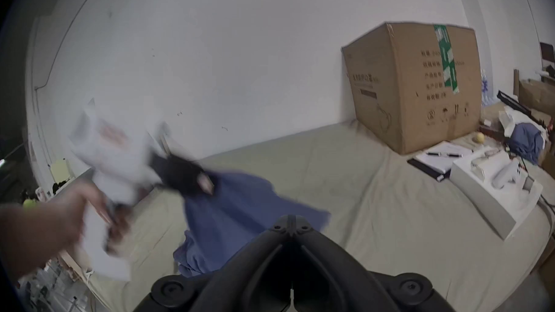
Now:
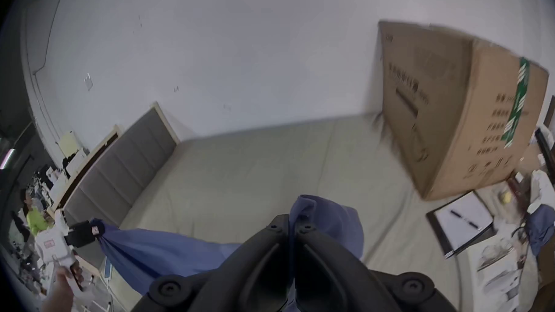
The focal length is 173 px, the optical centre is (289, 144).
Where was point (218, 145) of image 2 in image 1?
[216, 160]
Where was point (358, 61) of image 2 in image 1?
[329, 79]
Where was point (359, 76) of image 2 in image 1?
[332, 91]
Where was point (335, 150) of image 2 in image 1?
[319, 144]
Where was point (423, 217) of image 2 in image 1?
[405, 162]
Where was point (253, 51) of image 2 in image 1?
[248, 78]
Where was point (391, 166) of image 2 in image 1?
[368, 144]
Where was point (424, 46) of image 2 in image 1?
[367, 45]
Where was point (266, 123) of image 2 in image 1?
[258, 140]
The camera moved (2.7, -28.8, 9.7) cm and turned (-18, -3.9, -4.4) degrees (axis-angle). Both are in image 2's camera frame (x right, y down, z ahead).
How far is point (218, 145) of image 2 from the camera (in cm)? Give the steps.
Match in image 1: (216, 160)
Lens distortion: small
Corrected for the turn = (216, 160) rotated by (18, 3.9, 4.4) degrees = (229, 100)
Shift in y = 100 - 145 = -45 px
Pixels from centre = 100 - 144 = -44 px
Depth = (focal length * move down - pixels from centre * move ahead) / shift = (173 * (-28.8) - (-44) * 9.7) / (-45) = (-4982.4 - (-426.8)) / (-45) = -4555.6 / (-45) = 101.2 cm
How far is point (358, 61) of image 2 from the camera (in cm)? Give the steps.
Match in image 1: (329, 79)
Lens distortion: too large to triangulate
Depth by eye ≈ 77.2 cm
